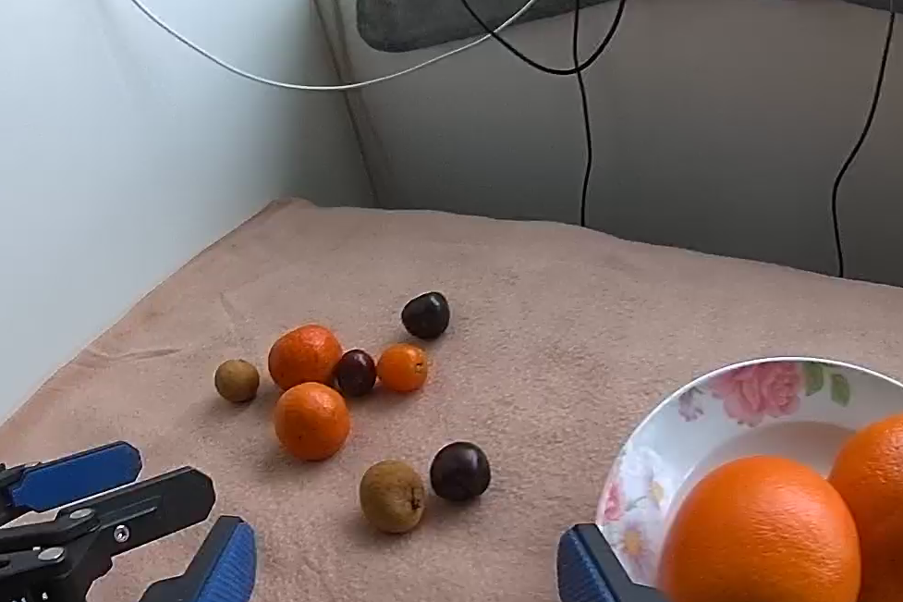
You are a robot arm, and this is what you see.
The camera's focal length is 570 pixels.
**Question:** How wide does the smaller smooth orange fruit near <312, 420> measure in centimeters? Roughly is fine. Return JSON.
**Answer:** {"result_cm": 4}

**Question:** What is the direct line distance between the smaller smooth orange fruit near <312, 420> and the floral white plate near <795, 415> in centimeters? Roughly is fine. Return JSON.
**Answer:** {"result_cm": 22}

